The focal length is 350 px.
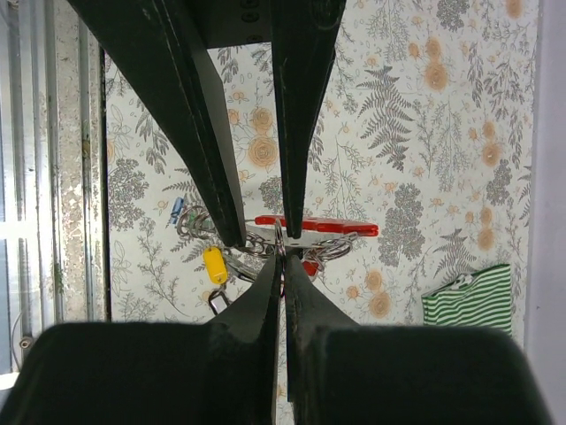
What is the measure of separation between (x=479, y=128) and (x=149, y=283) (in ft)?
1.85

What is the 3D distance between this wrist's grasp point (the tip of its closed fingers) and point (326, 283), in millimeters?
352

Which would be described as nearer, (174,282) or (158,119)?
(158,119)

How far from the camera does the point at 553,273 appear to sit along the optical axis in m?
0.63

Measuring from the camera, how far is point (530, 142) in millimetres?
627

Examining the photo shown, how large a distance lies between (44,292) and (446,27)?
659mm

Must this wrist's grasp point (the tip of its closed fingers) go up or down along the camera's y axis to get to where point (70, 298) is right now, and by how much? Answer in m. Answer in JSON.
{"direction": "down", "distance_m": 0.071}

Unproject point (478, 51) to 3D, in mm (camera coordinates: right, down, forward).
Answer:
(320, -273, 568)

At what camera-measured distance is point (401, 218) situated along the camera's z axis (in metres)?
0.53

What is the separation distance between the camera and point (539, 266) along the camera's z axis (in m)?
0.65

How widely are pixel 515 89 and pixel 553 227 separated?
0.858 feet

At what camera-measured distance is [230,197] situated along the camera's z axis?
115 millimetres

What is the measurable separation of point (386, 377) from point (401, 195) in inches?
20.66

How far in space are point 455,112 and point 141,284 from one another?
53.2 cm

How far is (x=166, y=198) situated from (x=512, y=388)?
408 mm

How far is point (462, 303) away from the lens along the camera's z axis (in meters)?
0.57

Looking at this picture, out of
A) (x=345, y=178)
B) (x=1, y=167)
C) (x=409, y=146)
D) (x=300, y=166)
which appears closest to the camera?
(x=300, y=166)

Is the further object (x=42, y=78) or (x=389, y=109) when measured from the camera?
(x=389, y=109)

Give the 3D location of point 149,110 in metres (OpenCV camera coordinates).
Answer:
(-0.036, -0.028, 0.092)

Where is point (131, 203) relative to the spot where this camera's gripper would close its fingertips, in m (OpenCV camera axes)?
(-0.175, -0.034, 0.241)

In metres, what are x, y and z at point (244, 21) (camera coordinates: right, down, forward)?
(-0.015, -0.069, 0.122)

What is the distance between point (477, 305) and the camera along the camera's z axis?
0.58m

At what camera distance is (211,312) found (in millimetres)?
432

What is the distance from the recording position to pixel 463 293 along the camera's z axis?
22.24 inches

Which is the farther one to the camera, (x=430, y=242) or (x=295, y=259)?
(x=430, y=242)

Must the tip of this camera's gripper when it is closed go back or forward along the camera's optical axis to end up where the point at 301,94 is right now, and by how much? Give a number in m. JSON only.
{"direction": "back", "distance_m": 0.057}

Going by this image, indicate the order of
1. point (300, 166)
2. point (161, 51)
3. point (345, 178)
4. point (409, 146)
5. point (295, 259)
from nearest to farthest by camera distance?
point (161, 51), point (300, 166), point (295, 259), point (345, 178), point (409, 146)
